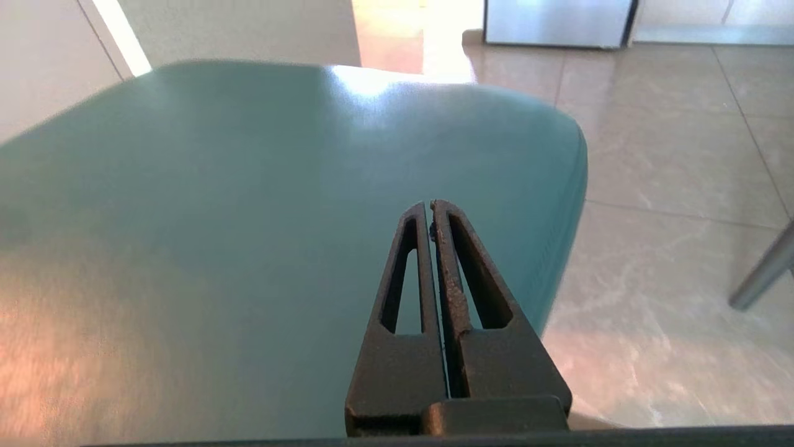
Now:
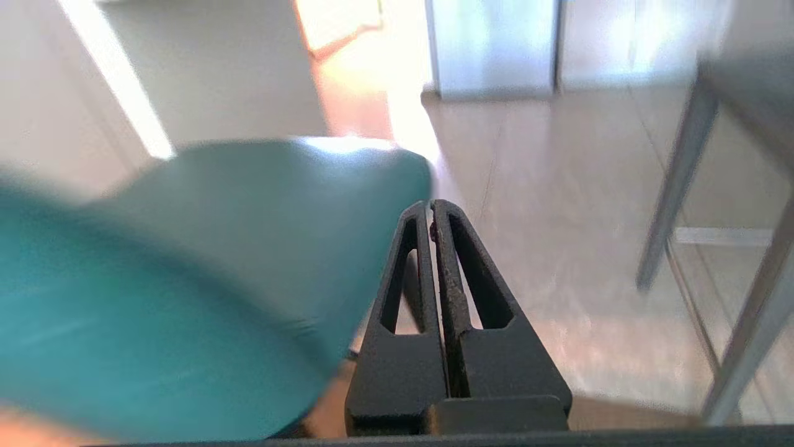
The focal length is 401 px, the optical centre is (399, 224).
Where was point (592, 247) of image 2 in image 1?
[671, 245]
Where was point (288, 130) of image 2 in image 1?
[308, 57]
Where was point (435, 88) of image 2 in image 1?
[482, 28]
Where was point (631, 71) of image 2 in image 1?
[721, 29]
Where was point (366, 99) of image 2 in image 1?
[400, 35]
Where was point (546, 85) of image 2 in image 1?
[614, 38]
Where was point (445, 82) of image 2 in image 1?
[493, 22]
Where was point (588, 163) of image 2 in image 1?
[665, 138]
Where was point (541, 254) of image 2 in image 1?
[607, 248]
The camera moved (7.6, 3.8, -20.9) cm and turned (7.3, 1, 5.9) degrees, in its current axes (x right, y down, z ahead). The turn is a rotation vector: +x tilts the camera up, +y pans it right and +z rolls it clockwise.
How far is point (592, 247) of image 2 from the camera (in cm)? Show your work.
Same point in image 1: (671, 245)
Lens distortion: small
Without the rotation = (671, 245) rotated by (-7.3, -1, -5.9) degrees = (667, 268)
Shift in x = 667 - 592 = 75 px
Pixels from centre = 667 - 399 = 268 px
Depth = (focal length * move right - pixels from centre * move ahead) / shift = (401 * 7.6 - 268 * (-20.9)) / 75 = (3047.6 - (-5601.2)) / 75 = 8648.8 / 75 = 115.3 cm
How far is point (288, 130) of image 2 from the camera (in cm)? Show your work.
Same point in image 1: (308, 57)
Lens distortion: small
Without the rotation = (308, 57) rotated by (-7.3, -1, -5.9) degrees = (291, 124)
Shift in y = 124 - 130 = -6 px, too small to triangulate
Depth ~ 112.2 cm
